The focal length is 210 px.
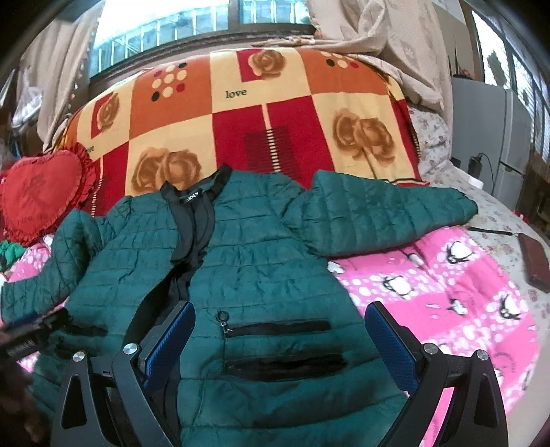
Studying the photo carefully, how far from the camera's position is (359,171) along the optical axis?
47.1cm

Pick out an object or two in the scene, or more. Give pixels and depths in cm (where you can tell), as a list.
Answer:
- rose-pattern blanket (275, 120): 45.3 cm
- pink penguin sheet (457, 303)

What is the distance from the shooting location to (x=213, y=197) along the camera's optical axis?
1.313 ft

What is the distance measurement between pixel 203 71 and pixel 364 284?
2.110 feet

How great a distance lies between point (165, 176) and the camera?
0.45 metres

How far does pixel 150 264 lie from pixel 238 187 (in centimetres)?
22.6

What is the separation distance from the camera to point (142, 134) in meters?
0.43

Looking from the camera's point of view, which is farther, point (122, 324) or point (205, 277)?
point (205, 277)

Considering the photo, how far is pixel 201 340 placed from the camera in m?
0.19

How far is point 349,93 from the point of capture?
445 mm

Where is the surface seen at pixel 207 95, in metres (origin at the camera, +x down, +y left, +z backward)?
(-0.383, 0.181, -0.432)

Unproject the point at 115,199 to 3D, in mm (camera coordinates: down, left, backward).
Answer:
(-116, 434, -441)

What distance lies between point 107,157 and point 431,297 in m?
0.84

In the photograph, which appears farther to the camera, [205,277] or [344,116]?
[344,116]

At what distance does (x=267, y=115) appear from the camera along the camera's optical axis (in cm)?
45.1

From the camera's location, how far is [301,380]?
15.2 centimetres

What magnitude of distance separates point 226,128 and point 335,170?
0.28 meters

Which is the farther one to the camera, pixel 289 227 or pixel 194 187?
pixel 194 187
